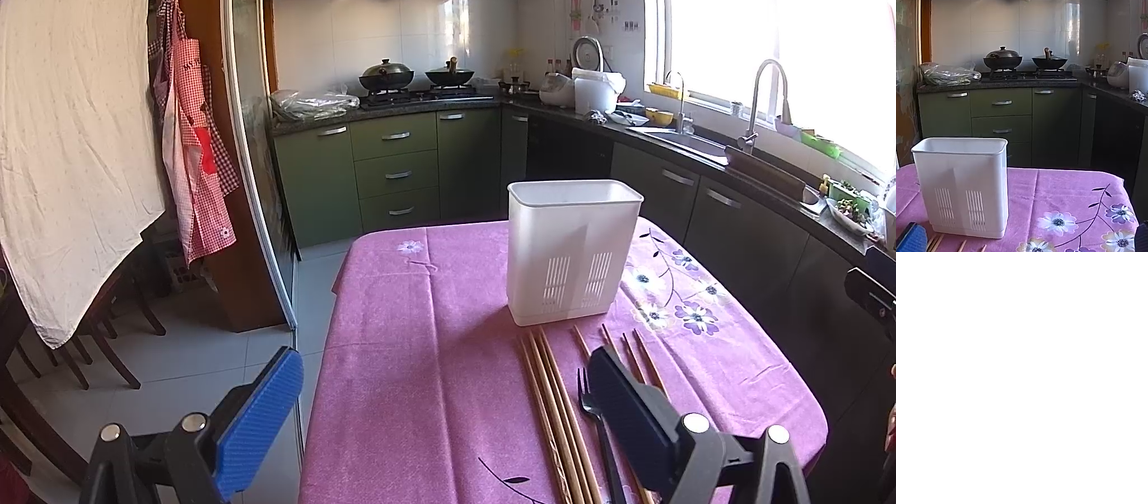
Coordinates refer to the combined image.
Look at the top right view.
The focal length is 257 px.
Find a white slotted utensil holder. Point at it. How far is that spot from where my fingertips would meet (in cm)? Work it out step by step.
Where the fingertips would meet: at (1029, 226), depth: about 12.9 cm
White slotted utensil holder: at (963, 187), depth: about 37.4 cm
Ahead = object depth - fingertip depth = 37.4 - 12.9 = 24.5 cm
Right of the fingertips: about -9.7 cm
Down from the fingertips: about 1.0 cm
Straight-line distance = sqrt(ahead^2 + right^2 + down^2) = sqrt(24.5^2 + (-9.7)^2 + 1.0^2) = 26.4 cm
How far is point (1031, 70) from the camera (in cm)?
230.6
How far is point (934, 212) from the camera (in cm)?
40.4
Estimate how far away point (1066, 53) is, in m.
2.341
